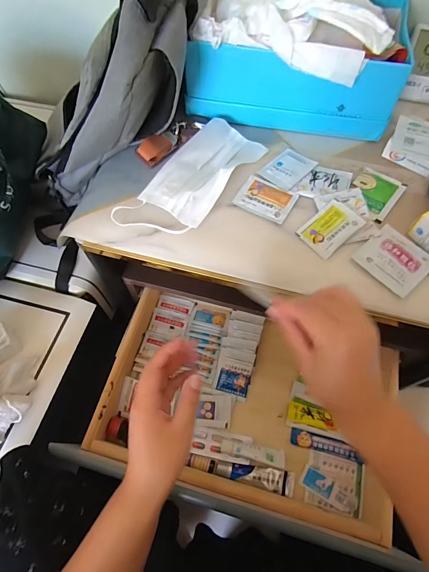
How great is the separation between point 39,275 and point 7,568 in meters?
0.373

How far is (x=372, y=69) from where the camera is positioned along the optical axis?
0.393 meters

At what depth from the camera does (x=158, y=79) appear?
0.393 m

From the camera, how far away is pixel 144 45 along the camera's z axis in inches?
13.23

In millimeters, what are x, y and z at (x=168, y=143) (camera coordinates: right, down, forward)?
(-61, -189, 447)

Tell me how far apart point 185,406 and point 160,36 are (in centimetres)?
37.5

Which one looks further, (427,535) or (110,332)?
(110,332)

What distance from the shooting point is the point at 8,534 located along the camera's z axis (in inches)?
13.20

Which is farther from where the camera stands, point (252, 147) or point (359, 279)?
point (252, 147)

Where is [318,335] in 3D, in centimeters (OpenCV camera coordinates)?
(8.4, 4.0, 27.2)

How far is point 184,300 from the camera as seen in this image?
617mm

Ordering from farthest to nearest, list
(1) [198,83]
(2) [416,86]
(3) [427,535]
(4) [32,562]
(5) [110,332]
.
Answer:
(5) [110,332] > (2) [416,86] > (1) [198,83] > (4) [32,562] > (3) [427,535]

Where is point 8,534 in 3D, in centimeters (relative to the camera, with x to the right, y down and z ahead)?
(-20.6, 24.8, 33.6)

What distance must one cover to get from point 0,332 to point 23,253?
0.152 m

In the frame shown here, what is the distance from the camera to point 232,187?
0.430 m

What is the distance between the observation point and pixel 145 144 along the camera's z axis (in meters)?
0.430

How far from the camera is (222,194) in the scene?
0.424 meters

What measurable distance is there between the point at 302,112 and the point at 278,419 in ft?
1.499

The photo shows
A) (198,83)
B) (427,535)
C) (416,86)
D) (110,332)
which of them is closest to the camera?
(427,535)

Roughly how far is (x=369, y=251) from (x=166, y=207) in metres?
0.239

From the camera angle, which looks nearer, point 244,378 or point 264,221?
point 264,221

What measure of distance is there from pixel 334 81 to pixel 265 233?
199 millimetres

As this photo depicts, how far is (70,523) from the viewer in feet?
1.182
